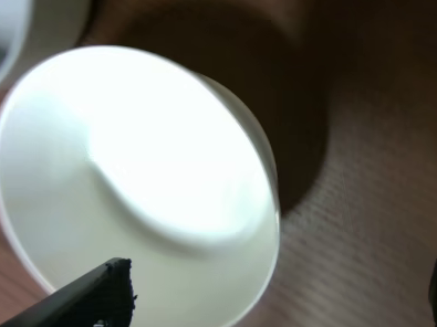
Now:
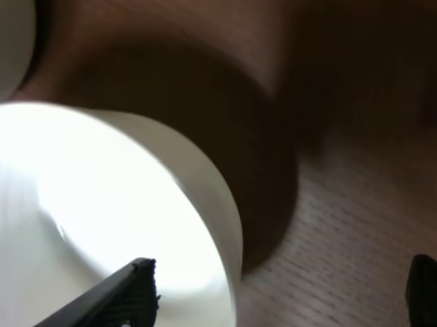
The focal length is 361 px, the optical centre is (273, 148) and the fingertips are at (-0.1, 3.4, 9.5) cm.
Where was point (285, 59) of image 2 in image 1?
[317, 15]
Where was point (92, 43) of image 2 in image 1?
[142, 4]
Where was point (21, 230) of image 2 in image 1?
[73, 181]
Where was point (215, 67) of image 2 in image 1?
[253, 24]
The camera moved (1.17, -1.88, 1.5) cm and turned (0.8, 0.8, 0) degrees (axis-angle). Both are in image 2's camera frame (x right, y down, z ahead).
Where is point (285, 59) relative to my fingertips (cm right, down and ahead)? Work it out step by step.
Match in image 1: (317, 15)
Lens distortion: small
With the camera's turn undone = (317, 15) rotated by (-0.8, -0.8, 0) degrees = (312, 21)
Shift in y = 21 − 59 = -38 px
Pixels from centre = 21 − 148 = -127 px
Depth = (focal length × move down − pixels from centre × move ahead) ÷ shift = (361 × (-1.88) − (-127) × 1.5) ÷ (-38) = (-678.68 − (-190.5)) ÷ (-38) = -488.18 ÷ (-38) = 12.8 cm
Right of the camera = (x − centre x) × depth ÷ focal length = (285 − 273) × 12.8 ÷ 361 = 0.4 cm
Down from the camera = (y − centre y) × depth ÷ focal length = (59 − 148) × 12.8 ÷ 361 = -3.2 cm
From the fingertips = (right, down, depth) − fingertips = (0.4, -3.2, 12.8) − (-0.1, 3.4, 9.5) = (0.5, -6.6, 3.3) cm
If I closed now, would that point be between the fingertips? no
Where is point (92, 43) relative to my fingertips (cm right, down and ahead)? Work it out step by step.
Match in image 1: (142, 4)
Lens distortion: small
With the camera's turn undone = (142, 4) rotated by (-0.8, -0.8, 0) degrees = (137, 9)
Shift in x = 137 − 92 = 45 px
Pixels from centre = 137 − 273 = -136 px
Depth = (focal length × move right − pixels from centre × move ahead) ÷ shift = (361 × 1.17 − (-136) × 1.5) ÷ 45 = (422.37 − (-204)) ÷ 45 = 626.37 ÷ 45 = 13.9 cm
Right of the camera = (x − centre x) × depth ÷ focal length = (92 − 273) × 13.9 ÷ 361 = -7.0 cm
Down from the camera = (y − centre y) × depth ÷ focal length = (43 − 148) × 13.9 ÷ 361 = -4.0 cm
From the fingertips = (right, down, depth) − fingertips = (-7.0, -4.0, 13.9) − (-0.1, 3.4, 9.5) = (-6.9, -7.4, 4.4) cm
If I closed now, would that point be between the fingertips? no
